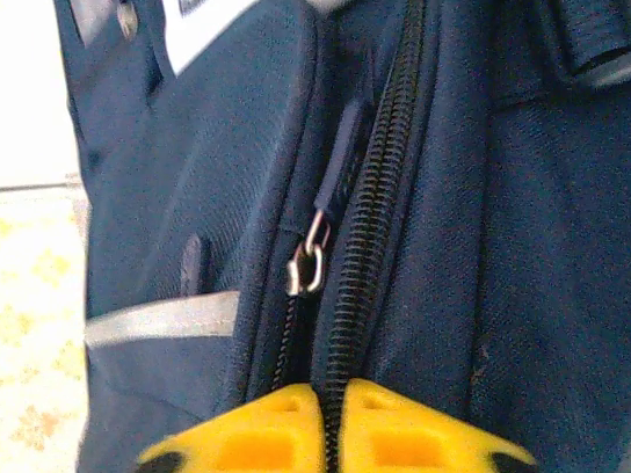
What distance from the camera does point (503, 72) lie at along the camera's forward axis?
0.116 metres

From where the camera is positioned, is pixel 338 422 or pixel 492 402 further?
pixel 492 402

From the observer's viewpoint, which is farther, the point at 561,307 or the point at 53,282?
the point at 53,282

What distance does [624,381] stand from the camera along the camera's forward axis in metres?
0.113

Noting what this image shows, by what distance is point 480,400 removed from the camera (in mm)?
107

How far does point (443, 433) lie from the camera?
69 mm

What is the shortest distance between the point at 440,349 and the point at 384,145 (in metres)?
0.046

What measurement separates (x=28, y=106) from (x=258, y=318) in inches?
22.05

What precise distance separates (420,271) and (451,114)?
36 mm

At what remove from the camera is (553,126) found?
115 mm

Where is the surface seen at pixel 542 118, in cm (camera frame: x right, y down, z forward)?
(6.0, -3.1, 11.6)

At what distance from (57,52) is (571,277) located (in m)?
0.514

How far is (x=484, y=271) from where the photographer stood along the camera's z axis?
11.3 centimetres

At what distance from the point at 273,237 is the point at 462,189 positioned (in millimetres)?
43

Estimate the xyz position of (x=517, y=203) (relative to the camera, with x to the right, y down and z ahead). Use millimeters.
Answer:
(53, -9, 116)

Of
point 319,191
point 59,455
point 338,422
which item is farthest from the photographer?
point 59,455

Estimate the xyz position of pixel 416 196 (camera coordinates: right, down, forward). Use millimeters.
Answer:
(22, -9, 97)

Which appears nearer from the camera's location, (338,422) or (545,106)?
(338,422)

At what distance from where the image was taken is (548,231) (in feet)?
0.379

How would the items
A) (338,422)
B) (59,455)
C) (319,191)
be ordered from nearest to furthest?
(338,422)
(319,191)
(59,455)

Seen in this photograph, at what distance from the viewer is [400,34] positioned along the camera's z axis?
0.342 ft

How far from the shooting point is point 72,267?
70.2 centimetres

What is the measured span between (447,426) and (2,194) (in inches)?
29.96
